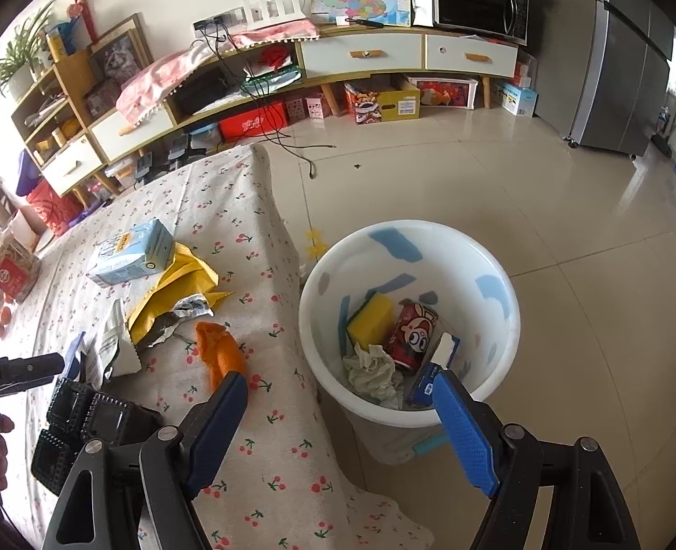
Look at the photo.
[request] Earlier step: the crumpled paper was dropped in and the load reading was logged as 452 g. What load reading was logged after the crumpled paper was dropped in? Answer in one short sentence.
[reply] The logged load reading was 452 g.
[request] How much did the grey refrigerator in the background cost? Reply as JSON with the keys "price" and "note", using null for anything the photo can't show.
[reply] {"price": null, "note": "The photo does not show what the refrigerator cost."}
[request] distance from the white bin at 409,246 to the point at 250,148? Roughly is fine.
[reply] 29 cm
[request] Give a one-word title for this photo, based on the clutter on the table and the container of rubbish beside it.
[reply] Cleanup
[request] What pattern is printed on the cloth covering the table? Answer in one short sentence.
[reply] The cloth has small red cherries with green stems scattered over a pale background.
